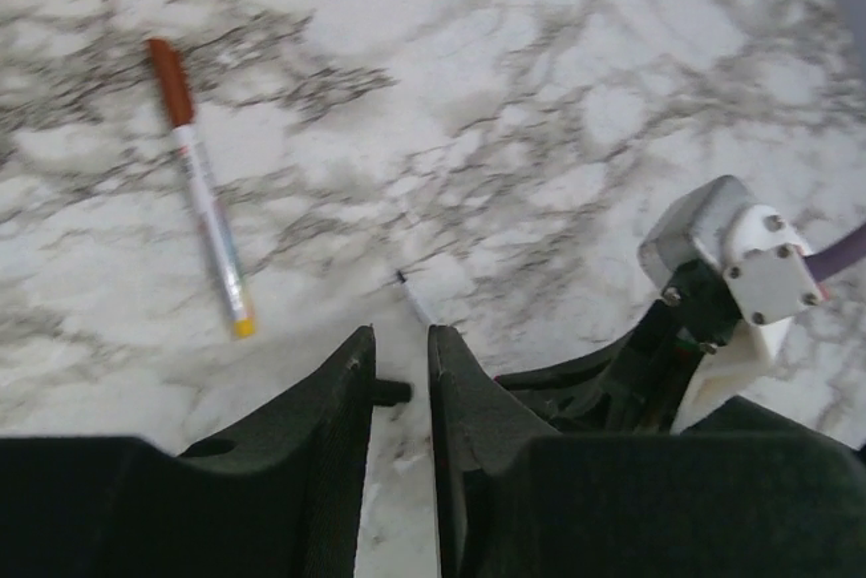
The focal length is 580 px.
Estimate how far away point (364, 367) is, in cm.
12.9
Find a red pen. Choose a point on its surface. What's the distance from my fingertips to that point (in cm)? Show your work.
Where the fingertips would meet: at (402, 338), depth: about 14.9 cm
Red pen: at (205, 193), depth: about 26.0 cm
Forward = object depth - fingertip depth = 26.0 - 14.9 = 11.1 cm
Right of the fingertips: about -9.5 cm
Down from the fingertips: about -5.2 cm
Distance = sqrt(forward^2 + right^2 + down^2) = sqrt(11.1^2 + (-9.5)^2 + (-5.2)^2) = 15.5 cm
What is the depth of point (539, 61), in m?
0.383
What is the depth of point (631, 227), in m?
0.403
